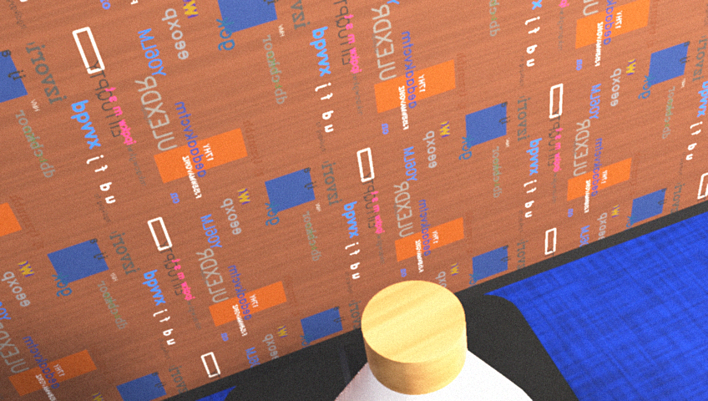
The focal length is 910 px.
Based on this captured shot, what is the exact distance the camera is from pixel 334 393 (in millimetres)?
608

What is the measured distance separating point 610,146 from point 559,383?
194 mm

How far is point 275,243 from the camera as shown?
1.403ft

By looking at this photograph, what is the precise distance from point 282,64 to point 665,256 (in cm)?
41.1

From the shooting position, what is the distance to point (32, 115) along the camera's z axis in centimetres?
34.2

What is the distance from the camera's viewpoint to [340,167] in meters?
0.41

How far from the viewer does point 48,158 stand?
356 millimetres

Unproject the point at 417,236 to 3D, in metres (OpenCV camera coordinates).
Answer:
(0.032, 0.018, 0.459)

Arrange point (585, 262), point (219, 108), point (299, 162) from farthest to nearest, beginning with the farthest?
point (585, 262) > point (299, 162) > point (219, 108)

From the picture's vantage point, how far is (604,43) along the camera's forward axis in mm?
419

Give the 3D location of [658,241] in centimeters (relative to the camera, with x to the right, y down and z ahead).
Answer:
(22.8, 3.1, 68.2)

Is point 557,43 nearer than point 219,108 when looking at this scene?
No

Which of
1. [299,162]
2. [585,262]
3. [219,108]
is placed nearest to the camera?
[219,108]

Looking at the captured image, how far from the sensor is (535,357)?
0.61 m

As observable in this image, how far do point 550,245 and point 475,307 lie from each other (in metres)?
0.15

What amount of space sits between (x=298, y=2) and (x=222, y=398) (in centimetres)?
35.7

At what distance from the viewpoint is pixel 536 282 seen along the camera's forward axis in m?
0.67

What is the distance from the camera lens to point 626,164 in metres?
0.48

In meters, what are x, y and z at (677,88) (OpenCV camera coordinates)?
(0.162, -0.056, 0.455)

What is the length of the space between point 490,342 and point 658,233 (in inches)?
6.62

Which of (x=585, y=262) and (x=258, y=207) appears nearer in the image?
(x=258, y=207)

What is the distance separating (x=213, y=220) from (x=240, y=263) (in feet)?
0.10
